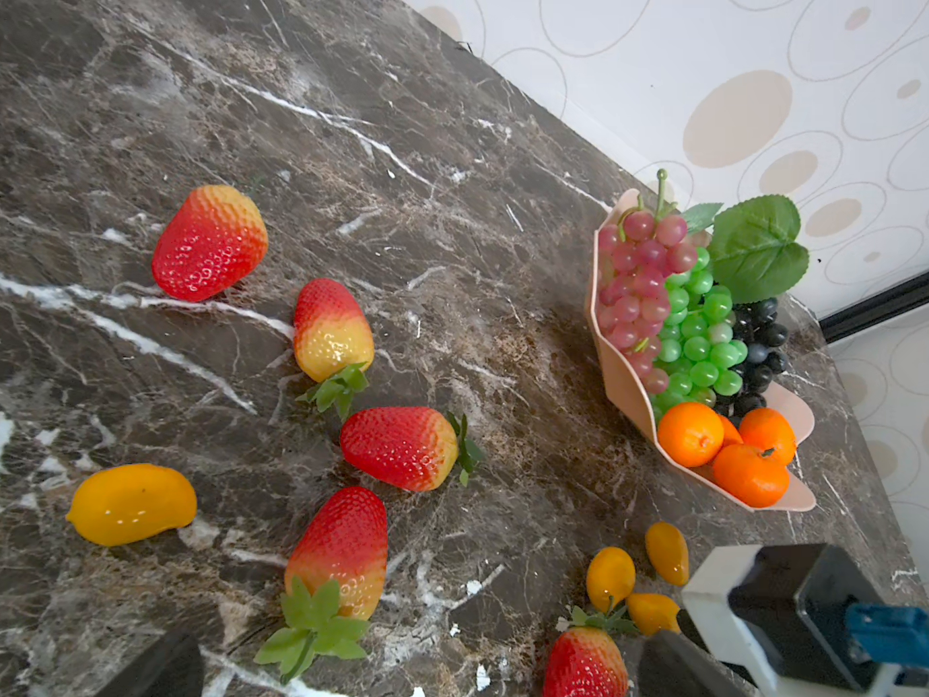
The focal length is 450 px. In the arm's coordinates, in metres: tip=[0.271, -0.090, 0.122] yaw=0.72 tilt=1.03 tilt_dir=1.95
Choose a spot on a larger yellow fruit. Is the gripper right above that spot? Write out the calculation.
Larger yellow fruit: at (132, 504)
Spot straight below the gripper: (283, 657)
Error right in the picture ≈ -0.061 m
Error up in the picture ≈ 0.046 m
Picture right, in the arm's axes = (cos(yaw), sin(yaw)) = (cos(0.72), sin(0.72)) = (0.752, 0.659)
Picture up, in the arm's axes = (-sin(yaw), cos(yaw)) = (-0.659, 0.752)
Move = error right * picture right + error up * picture up = -0.061 * (0.752, 0.659) + 0.046 * (-0.659, 0.752) = (-0.076, -0.006) m
Goal = tip + move = (0.271, -0.090) + (-0.076, -0.006) = (0.195, -0.096) m
Length of the move = sqrt((-0.076)^2 + (-0.006)^2) = 0.076 m
Lined up (within 0.02 m)? 0.076 >= 0.02, so no
